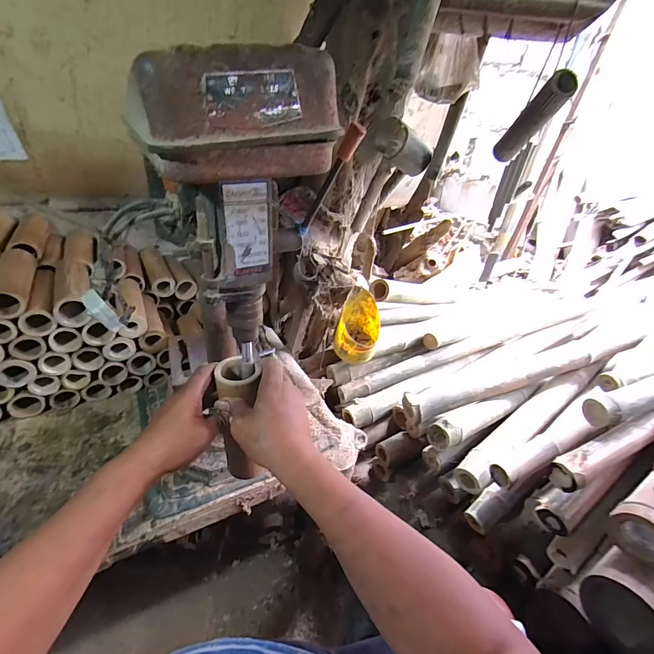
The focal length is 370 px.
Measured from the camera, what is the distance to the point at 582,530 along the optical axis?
23.71 inches

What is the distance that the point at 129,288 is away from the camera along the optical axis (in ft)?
2.633

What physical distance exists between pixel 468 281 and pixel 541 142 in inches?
27.95

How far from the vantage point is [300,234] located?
0.433 meters

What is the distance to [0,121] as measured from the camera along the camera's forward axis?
718 millimetres

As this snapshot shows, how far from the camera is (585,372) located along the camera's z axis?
2.980 ft

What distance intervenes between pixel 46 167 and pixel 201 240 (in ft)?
2.440

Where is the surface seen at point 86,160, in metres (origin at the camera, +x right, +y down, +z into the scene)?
(-0.555, -0.384, 0.856)

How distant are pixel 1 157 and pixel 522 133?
0.989 metres

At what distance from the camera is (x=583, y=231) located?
186.9 centimetres

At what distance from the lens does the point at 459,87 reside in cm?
67.5

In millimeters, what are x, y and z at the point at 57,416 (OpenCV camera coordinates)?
(-531, 176, 731)

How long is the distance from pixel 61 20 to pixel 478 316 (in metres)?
1.200

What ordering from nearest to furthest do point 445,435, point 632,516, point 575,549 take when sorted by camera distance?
point 632,516 < point 575,549 < point 445,435

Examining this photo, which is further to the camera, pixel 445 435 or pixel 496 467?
pixel 445 435

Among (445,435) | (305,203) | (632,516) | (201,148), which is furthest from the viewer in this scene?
(305,203)

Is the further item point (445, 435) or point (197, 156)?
point (445, 435)

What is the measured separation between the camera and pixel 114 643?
867mm

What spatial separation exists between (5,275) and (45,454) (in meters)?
0.319

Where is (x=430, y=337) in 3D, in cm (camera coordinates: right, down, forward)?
(28.0, 2.8, 100.6)

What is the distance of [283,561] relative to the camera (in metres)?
1.009

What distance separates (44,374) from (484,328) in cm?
110.8

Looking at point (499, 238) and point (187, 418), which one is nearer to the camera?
point (187, 418)
